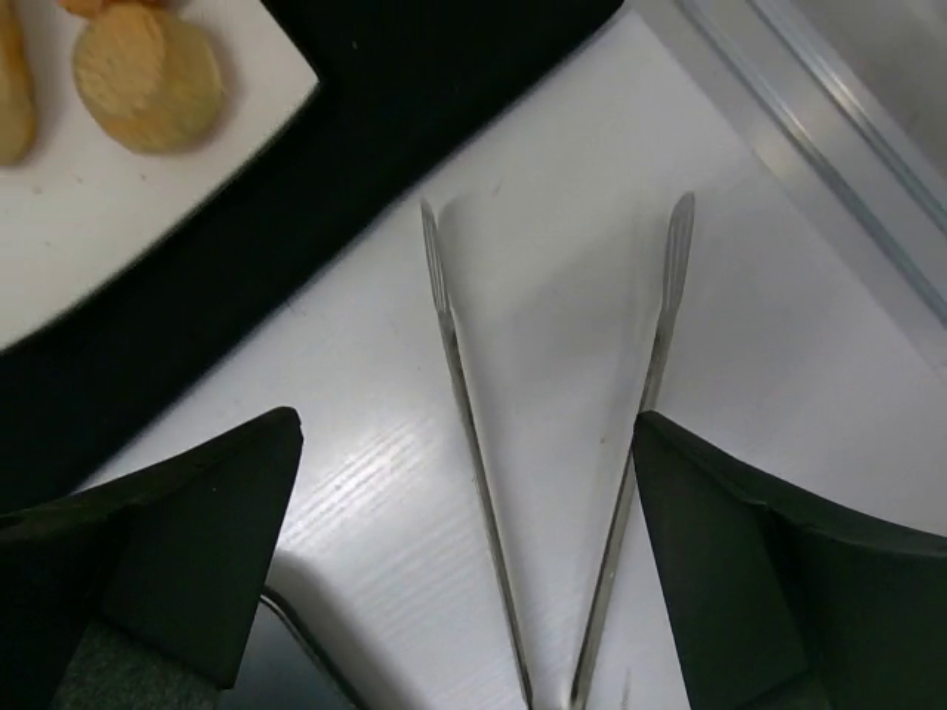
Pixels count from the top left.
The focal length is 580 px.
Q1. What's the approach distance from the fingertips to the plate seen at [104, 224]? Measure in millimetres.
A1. 151

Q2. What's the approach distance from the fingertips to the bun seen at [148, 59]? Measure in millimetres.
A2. 179

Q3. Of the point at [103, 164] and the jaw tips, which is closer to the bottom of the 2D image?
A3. the jaw tips

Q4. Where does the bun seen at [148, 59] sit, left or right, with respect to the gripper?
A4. left

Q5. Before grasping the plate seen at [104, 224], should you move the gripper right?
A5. no

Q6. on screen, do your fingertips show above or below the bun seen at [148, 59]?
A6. below

